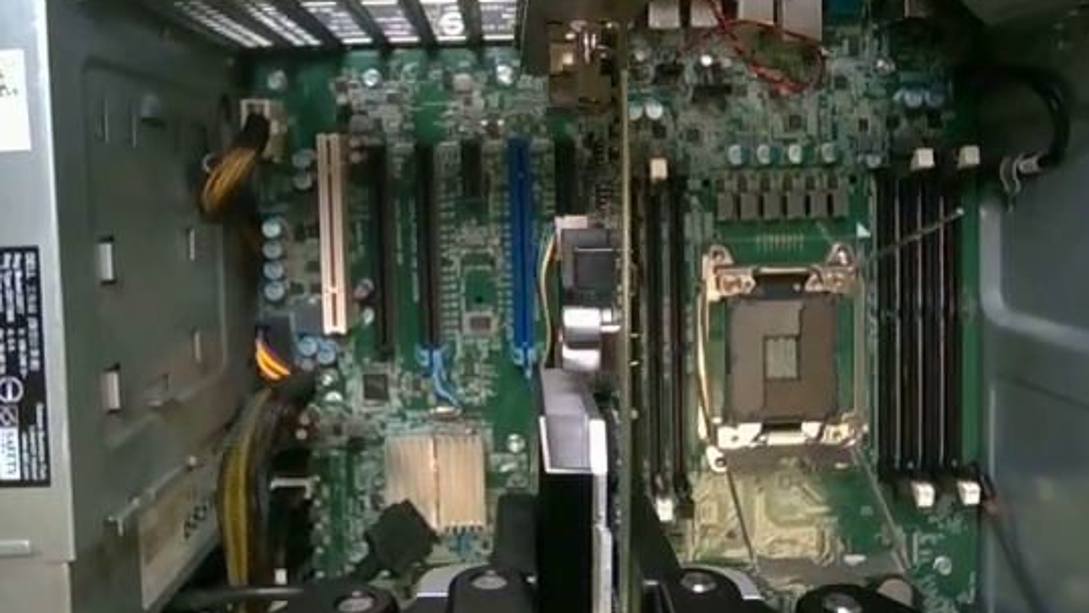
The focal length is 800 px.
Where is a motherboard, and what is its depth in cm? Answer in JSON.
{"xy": [800, 247], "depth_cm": 35.6}
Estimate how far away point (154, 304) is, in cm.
26.5
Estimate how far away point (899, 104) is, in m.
0.353
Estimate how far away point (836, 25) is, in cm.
35.2
